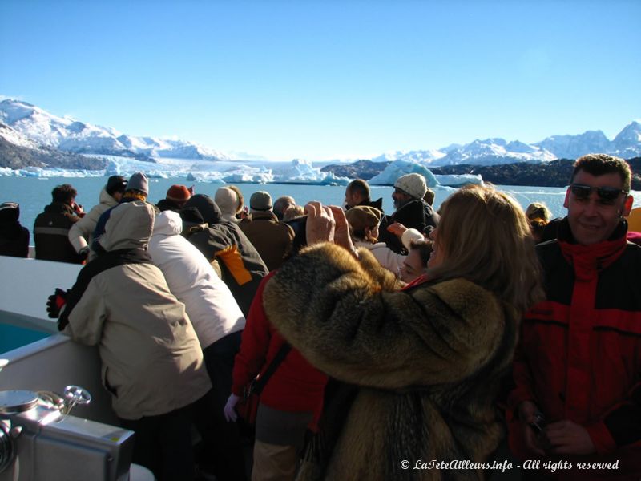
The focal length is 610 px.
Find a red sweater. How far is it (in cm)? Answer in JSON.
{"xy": [288, 374], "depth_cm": 200.4}
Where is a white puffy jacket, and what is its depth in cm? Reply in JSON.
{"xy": [194, 281], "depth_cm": 264.8}
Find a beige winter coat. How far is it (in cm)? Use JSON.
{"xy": [139, 327], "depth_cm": 234.4}
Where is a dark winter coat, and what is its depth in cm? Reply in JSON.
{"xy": [224, 248], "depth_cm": 315.5}
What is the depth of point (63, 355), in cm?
240.7
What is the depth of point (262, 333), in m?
2.134
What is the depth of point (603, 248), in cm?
191.4
